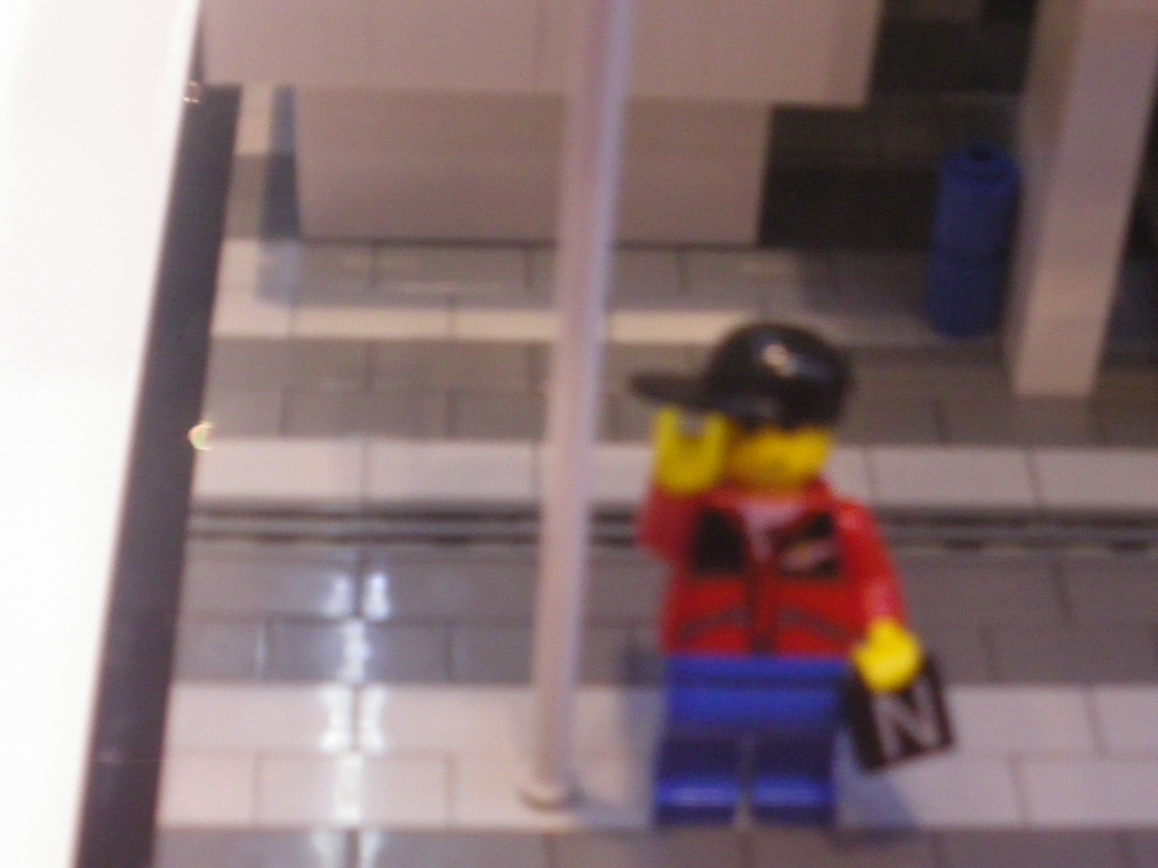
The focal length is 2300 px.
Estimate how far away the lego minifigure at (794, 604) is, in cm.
18.0
